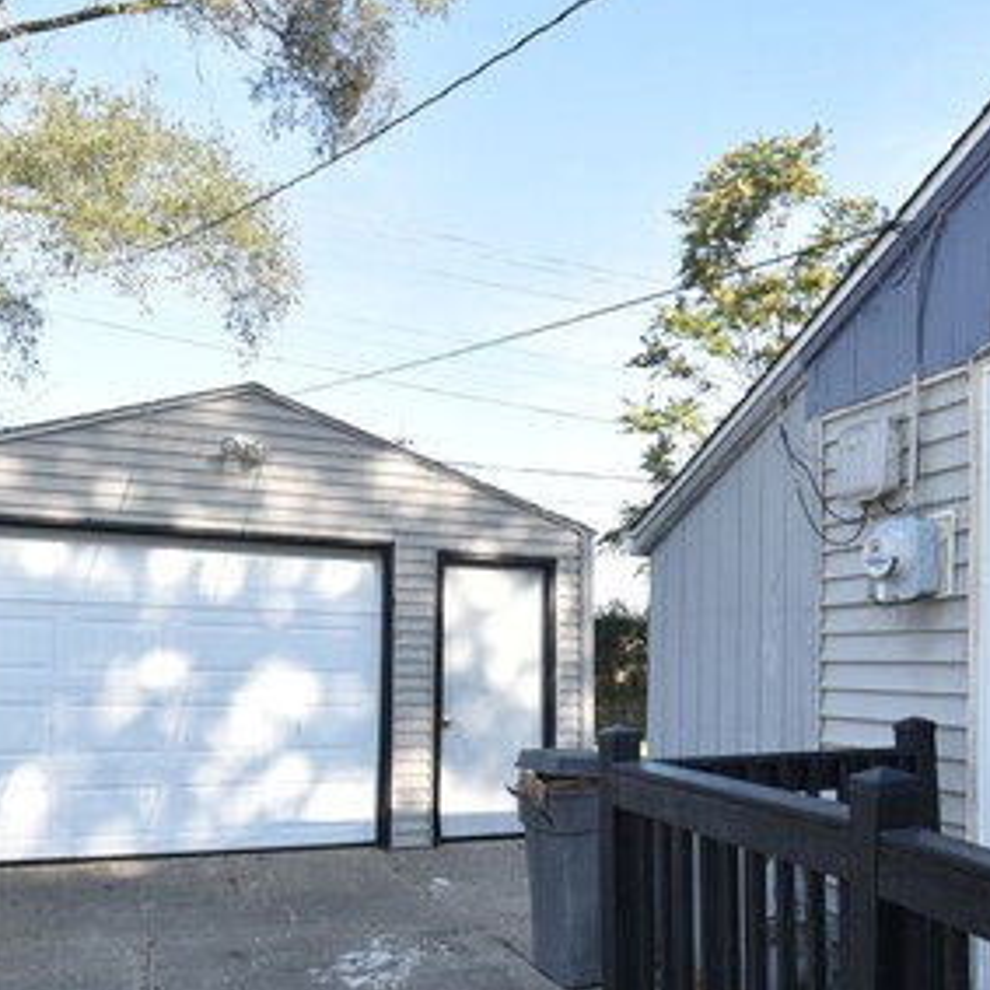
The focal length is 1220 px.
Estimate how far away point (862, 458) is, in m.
3.986
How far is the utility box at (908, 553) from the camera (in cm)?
378.1
